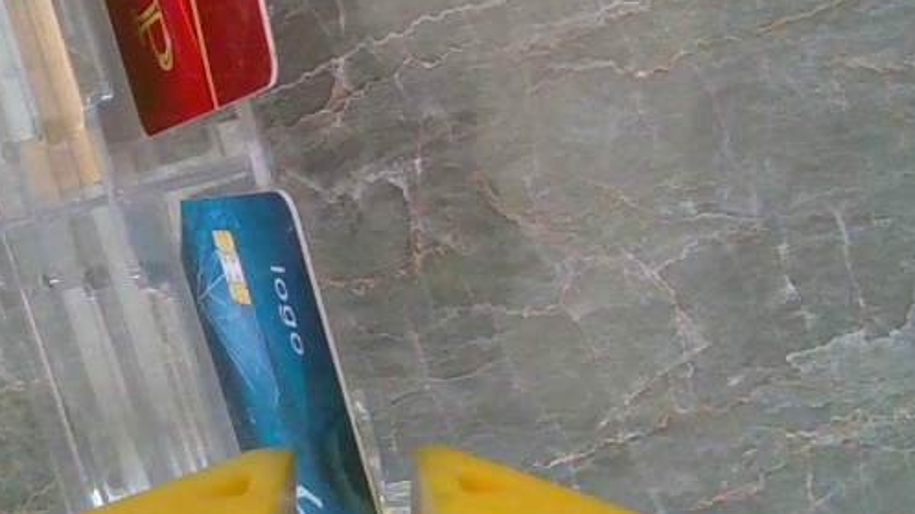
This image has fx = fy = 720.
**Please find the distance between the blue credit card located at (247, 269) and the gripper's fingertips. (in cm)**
3.6

